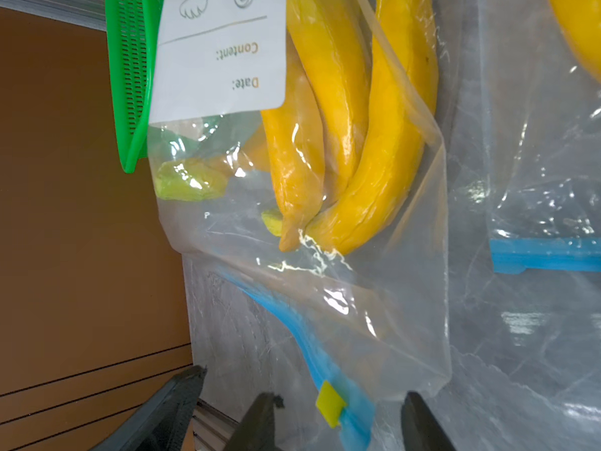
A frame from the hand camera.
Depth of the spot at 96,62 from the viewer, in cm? The spot at 96,62 sits 71 cm from the camera.
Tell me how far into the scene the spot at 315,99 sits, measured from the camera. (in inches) The estimated depth of the spot at 315,99 from the camera is 6 in.
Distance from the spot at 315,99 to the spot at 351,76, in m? Between the spot at 351,76 and the spot at 315,99, the distance is 0.02 m.
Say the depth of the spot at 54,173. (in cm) The spot at 54,173 lies at roughly 63 cm from the camera.
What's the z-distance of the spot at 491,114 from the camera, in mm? The z-distance from the camera to the spot at 491,114 is 149 mm.
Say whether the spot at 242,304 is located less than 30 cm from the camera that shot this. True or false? False
